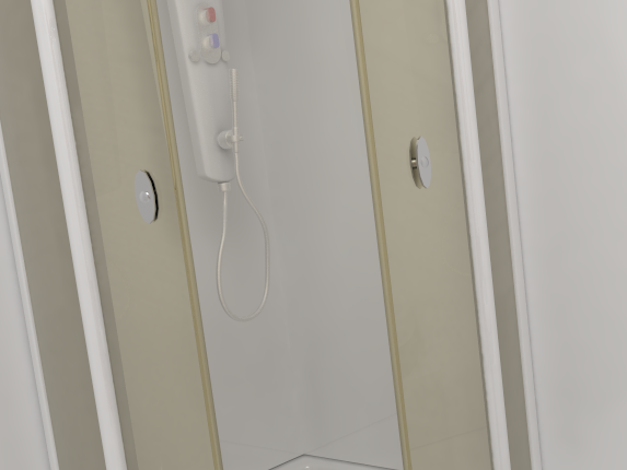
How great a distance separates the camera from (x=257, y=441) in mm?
2875

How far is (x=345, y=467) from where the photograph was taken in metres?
2.85

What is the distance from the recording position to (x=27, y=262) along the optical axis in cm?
229

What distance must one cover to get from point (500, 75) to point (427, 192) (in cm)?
42

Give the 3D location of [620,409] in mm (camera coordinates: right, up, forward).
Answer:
(727, -412, 2254)

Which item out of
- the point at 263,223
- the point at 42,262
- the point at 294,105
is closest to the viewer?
the point at 42,262

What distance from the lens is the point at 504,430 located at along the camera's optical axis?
2210 millimetres

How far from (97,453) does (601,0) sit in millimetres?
1508

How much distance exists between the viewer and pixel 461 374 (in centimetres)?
214

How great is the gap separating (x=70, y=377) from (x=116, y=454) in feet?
0.72

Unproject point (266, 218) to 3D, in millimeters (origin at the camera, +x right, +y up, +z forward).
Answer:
(-141, 50, 2934)

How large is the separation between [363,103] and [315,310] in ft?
3.37

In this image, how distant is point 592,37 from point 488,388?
2.70ft

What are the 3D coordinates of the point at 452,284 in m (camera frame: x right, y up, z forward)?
(0.31, -0.11, 2.13)

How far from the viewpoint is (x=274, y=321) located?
294 cm

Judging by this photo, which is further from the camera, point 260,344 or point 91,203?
point 260,344

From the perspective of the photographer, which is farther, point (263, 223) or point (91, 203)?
point (263, 223)

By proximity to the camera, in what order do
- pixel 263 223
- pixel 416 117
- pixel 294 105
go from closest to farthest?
1. pixel 416 117
2. pixel 263 223
3. pixel 294 105

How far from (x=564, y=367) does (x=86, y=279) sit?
1150 mm

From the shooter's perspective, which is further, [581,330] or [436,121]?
[581,330]

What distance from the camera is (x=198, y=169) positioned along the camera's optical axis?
255 cm

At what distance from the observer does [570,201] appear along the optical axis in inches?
89.5

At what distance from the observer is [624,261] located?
2.20 m
